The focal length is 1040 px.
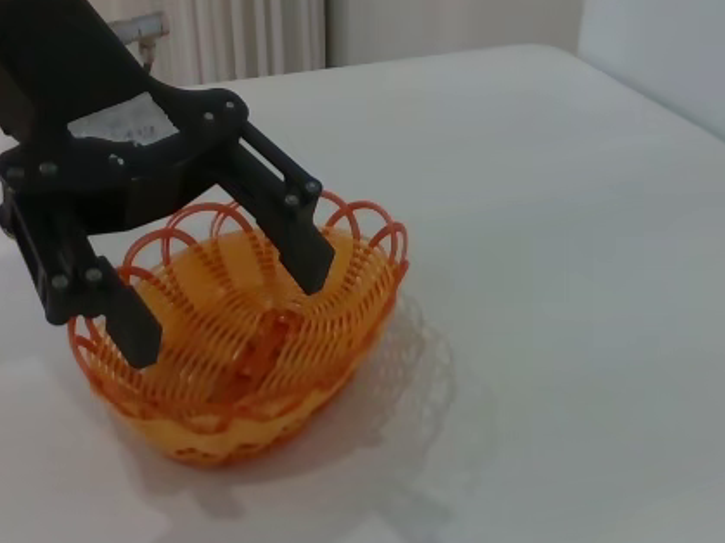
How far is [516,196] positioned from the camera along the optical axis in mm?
605

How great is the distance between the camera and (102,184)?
0.33 metres

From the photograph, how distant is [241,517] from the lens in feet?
1.20

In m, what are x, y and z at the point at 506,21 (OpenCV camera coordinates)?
(0.177, -0.308, 1.325)

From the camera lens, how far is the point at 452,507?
371 millimetres

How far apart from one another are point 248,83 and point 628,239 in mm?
339

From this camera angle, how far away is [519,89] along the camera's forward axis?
768mm

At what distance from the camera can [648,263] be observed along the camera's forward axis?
1.756 ft

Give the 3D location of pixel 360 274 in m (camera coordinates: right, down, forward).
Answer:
(-0.001, 0.001, 0.460)

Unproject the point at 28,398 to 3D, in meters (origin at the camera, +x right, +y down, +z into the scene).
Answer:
(-0.139, 0.053, 0.430)

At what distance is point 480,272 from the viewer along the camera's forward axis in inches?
20.70

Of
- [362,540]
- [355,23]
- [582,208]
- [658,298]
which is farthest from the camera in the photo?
[355,23]

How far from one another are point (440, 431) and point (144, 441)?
0.12 metres

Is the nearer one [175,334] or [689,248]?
[175,334]

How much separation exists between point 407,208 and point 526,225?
0.07 meters

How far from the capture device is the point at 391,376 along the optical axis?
44.5 centimetres

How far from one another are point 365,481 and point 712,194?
321mm

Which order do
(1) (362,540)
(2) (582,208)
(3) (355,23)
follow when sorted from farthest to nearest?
(3) (355,23) > (2) (582,208) > (1) (362,540)

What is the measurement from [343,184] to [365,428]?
0.24 metres

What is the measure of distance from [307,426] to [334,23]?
5.280ft

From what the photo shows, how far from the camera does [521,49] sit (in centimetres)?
85.2

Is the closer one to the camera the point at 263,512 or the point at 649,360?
the point at 263,512

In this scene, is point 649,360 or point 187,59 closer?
point 649,360
